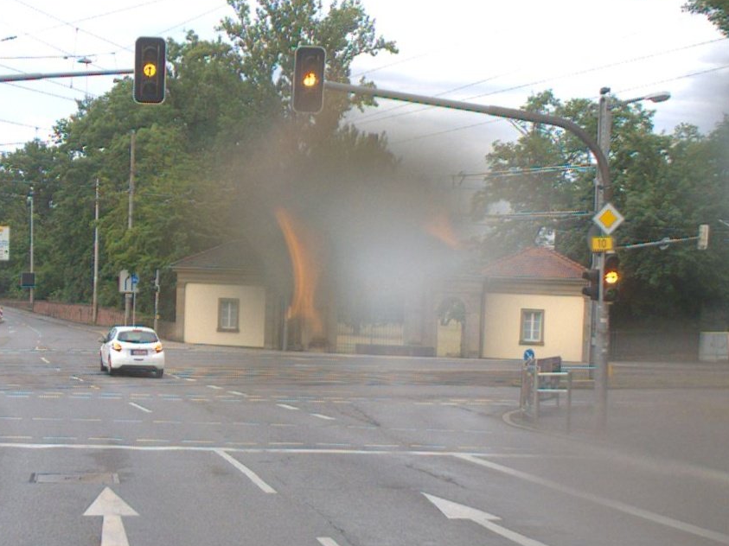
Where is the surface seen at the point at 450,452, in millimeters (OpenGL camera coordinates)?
(1260, -2505, -20635)

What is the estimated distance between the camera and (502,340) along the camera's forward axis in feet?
242

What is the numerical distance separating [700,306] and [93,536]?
70.8 meters

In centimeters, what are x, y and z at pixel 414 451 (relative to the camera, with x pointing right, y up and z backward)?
(71, -248, -2042)

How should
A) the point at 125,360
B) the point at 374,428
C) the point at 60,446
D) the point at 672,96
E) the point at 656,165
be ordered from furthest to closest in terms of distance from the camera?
1. the point at 656,165
2. the point at 672,96
3. the point at 125,360
4. the point at 374,428
5. the point at 60,446

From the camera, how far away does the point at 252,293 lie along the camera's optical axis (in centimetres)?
7646

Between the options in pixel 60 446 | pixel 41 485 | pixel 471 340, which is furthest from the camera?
pixel 471 340

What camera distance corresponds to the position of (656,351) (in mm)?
77223

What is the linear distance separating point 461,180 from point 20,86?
30.8 metres

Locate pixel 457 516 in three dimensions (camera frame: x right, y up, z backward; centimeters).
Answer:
(85, -212, -1287)

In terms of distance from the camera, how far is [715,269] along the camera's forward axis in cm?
7331

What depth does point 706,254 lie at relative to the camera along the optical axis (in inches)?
2861

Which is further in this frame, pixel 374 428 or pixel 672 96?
pixel 672 96

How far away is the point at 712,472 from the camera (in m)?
18.8

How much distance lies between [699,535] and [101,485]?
5992 millimetres

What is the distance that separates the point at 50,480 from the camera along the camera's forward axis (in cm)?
1472

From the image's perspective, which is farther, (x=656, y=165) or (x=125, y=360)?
(x=656, y=165)

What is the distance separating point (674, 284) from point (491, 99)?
53684mm

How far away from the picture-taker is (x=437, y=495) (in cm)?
1448

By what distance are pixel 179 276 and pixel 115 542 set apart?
67.0 metres

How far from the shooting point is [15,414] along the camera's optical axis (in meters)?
25.9

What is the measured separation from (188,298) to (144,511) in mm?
64979

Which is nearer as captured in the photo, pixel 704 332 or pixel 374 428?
pixel 374 428
